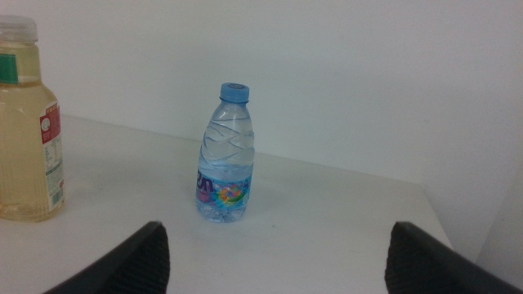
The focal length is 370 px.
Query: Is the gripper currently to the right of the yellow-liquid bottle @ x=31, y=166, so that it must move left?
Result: Yes
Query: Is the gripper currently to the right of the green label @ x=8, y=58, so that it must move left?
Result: Yes
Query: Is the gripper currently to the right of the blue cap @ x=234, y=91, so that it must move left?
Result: Yes
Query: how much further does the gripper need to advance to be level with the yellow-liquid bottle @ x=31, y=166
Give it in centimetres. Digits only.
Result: 24.7
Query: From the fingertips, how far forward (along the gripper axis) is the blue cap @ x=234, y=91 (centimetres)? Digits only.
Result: 30.3
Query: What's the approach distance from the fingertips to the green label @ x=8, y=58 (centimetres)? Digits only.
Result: 24.1
